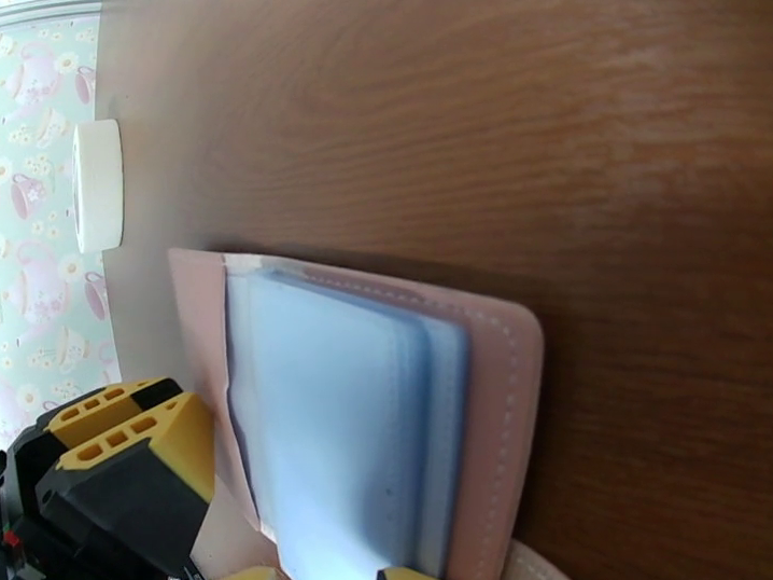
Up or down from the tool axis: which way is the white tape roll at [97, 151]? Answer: up
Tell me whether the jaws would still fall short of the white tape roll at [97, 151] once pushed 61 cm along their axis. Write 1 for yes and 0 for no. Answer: 0
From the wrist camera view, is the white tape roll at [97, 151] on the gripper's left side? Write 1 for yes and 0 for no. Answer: 1
